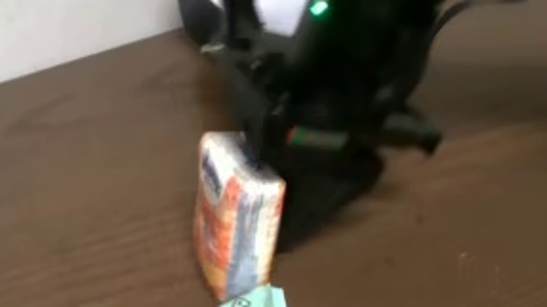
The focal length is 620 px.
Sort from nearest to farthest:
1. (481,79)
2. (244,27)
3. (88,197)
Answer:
(244,27), (88,197), (481,79)

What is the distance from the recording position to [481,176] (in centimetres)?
38.6

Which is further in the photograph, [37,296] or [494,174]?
[494,174]

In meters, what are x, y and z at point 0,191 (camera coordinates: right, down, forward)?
(-0.191, 0.026, 0.413)

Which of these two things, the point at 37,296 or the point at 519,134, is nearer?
the point at 37,296

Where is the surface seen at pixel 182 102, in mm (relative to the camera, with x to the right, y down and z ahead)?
(-75, -41, 496)

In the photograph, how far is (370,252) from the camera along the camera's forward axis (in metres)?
0.339

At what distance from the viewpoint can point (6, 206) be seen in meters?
0.398

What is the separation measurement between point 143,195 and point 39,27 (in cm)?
25.5

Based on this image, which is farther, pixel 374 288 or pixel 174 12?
pixel 174 12

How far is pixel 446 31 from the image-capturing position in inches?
21.91

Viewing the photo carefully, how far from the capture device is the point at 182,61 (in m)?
0.558

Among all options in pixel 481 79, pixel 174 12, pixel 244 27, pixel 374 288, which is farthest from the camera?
pixel 174 12

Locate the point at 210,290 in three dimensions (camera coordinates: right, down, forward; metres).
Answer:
(-0.034, 0.072, 0.323)

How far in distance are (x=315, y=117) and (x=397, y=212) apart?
0.113m

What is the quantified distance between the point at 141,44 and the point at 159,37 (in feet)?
0.072

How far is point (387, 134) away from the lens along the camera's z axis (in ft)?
0.983

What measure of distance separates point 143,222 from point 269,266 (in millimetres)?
102

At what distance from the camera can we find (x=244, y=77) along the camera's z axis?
0.949 feet

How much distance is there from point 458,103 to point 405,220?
0.442ft

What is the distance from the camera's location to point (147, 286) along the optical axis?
328 mm

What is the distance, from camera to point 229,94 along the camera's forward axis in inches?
11.56

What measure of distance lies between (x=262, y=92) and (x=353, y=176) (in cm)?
6.5
